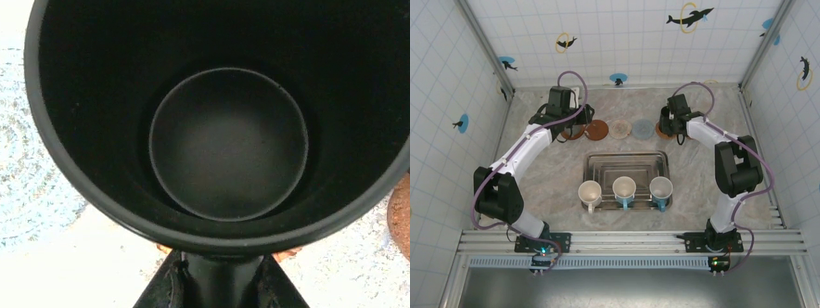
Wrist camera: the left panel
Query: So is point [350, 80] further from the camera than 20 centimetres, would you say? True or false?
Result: False.
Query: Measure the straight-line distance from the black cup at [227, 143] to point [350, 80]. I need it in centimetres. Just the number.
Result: 4.7
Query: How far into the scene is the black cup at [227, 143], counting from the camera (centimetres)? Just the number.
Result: 12.7
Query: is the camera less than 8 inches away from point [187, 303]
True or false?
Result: True.
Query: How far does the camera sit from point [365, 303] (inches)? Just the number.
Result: 6.3
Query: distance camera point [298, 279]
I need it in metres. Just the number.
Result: 0.164
